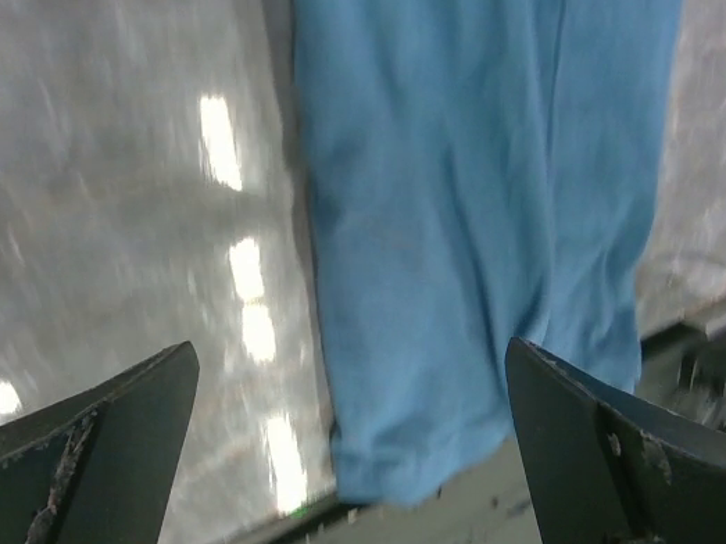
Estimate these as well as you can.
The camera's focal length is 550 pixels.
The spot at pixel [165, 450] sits 12.5 centimeters from the camera.
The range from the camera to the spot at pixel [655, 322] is 36.7 centimeters.
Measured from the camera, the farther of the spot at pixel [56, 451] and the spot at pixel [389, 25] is the spot at pixel [389, 25].
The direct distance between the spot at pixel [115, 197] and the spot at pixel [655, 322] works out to 34.3 centimeters.
